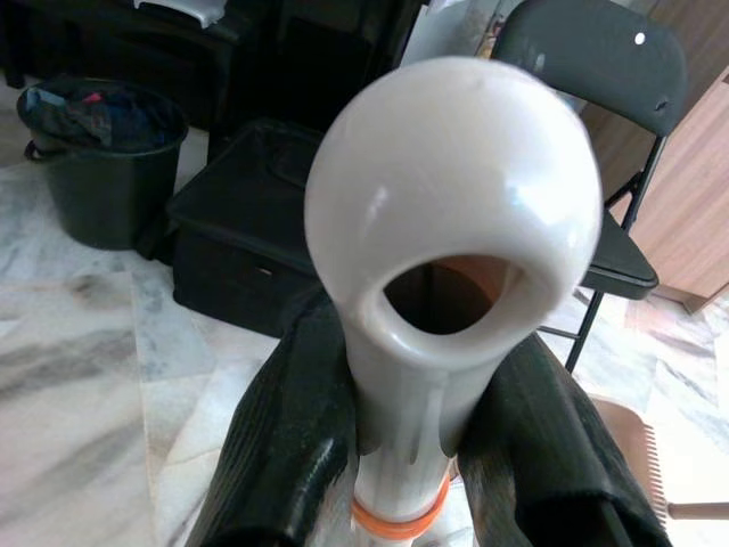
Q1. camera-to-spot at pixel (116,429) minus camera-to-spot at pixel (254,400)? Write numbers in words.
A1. twenty-seven inches

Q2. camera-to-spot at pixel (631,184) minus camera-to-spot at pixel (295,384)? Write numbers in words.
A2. thirty-seven inches

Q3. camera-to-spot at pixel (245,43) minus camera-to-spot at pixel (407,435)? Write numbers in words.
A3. thirty-three inches

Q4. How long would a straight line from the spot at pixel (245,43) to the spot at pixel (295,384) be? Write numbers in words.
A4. forty inches

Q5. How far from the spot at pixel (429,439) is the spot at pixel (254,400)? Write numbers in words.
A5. one inch

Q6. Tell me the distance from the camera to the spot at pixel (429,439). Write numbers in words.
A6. three inches

